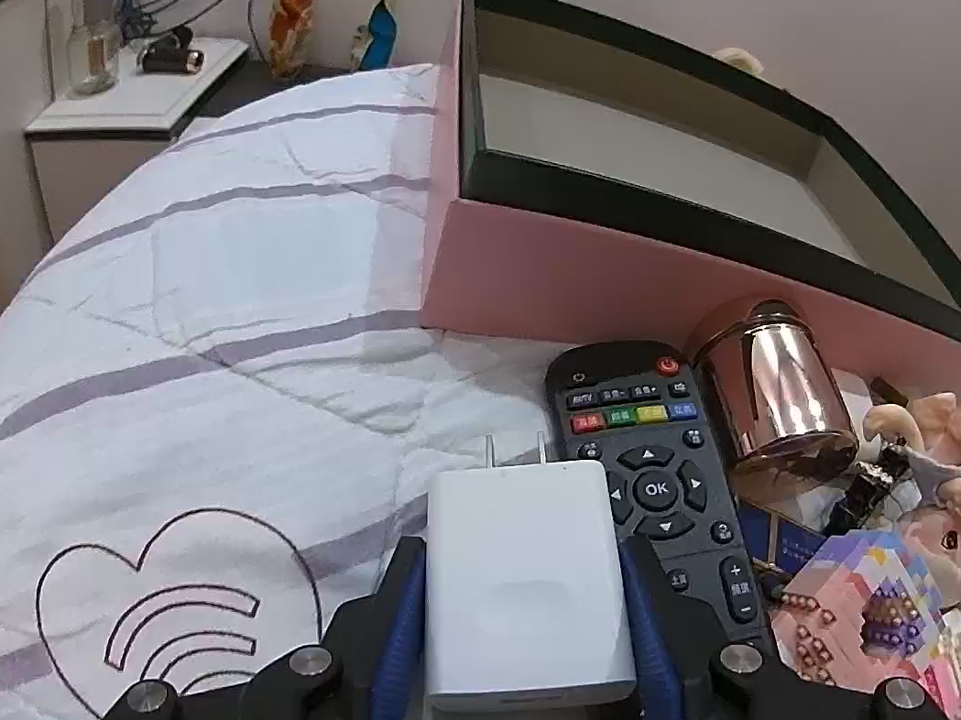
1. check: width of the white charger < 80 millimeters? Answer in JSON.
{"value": true}
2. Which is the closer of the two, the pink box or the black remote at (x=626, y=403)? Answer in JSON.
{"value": "pink box"}
